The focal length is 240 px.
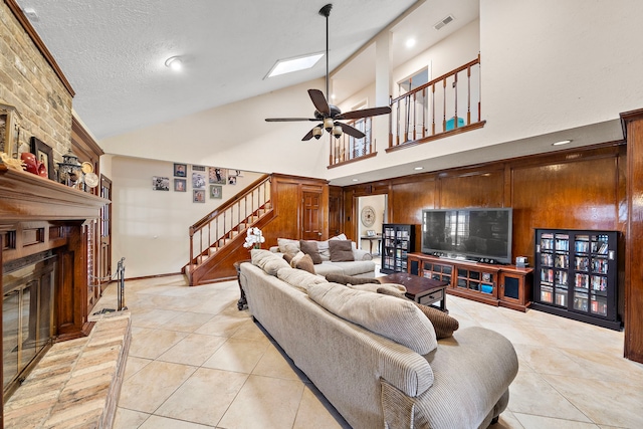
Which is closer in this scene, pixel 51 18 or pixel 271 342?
pixel 51 18

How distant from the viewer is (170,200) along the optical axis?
527 centimetres

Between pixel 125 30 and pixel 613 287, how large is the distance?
17.7ft

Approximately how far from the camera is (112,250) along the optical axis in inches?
185

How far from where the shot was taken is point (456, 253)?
4.30 meters

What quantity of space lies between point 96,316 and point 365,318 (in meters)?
3.17

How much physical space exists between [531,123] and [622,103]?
615 millimetres

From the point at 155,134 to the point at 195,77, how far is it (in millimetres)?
2068

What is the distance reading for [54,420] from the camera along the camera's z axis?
132 cm

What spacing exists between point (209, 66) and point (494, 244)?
4.66m

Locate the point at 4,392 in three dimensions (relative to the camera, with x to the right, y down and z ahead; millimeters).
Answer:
(-1821, 1021, 1403)

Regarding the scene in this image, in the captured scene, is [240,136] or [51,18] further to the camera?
[240,136]

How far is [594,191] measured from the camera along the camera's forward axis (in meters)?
3.17

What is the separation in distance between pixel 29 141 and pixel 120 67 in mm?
885

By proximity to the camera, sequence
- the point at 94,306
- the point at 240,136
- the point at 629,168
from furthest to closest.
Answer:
the point at 240,136 → the point at 94,306 → the point at 629,168

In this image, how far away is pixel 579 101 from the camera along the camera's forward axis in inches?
91.9

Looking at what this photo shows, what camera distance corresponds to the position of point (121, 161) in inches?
189

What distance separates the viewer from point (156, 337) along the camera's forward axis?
2.60 meters

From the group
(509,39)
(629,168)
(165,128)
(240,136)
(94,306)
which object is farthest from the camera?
(240,136)

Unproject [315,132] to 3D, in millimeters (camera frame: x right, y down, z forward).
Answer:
(-70, -1049, 3111)

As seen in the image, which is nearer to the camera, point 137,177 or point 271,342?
point 271,342

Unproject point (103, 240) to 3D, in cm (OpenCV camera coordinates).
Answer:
(-373, 45, 420)

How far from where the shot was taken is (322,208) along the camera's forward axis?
6.36 m
